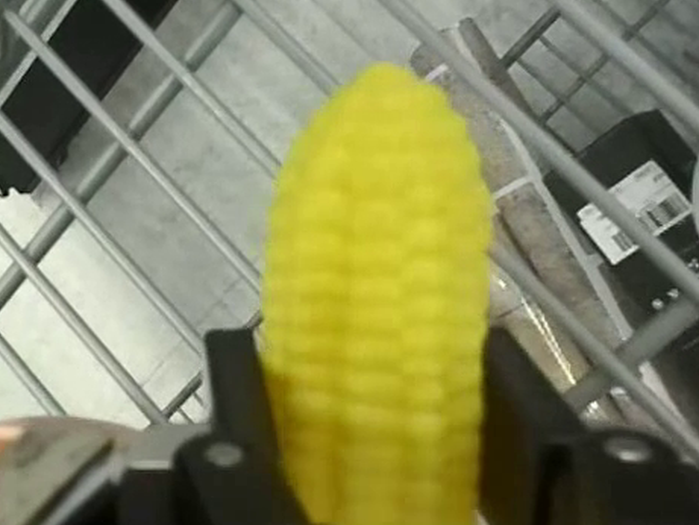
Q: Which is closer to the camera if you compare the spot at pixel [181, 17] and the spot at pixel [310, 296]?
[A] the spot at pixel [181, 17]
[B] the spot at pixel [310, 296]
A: [B] the spot at pixel [310, 296]
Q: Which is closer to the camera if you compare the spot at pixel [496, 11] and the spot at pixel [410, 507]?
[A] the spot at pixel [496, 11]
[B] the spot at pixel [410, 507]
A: [B] the spot at pixel [410, 507]
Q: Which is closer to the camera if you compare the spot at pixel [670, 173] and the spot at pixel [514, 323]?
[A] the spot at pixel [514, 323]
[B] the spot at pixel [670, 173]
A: [B] the spot at pixel [670, 173]
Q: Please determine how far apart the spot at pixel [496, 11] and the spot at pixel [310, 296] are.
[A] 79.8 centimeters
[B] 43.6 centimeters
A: [A] 79.8 centimeters
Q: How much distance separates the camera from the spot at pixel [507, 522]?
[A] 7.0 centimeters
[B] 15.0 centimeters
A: [B] 15.0 centimeters
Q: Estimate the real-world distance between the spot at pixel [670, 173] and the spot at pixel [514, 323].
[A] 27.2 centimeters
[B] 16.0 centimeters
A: [B] 16.0 centimeters
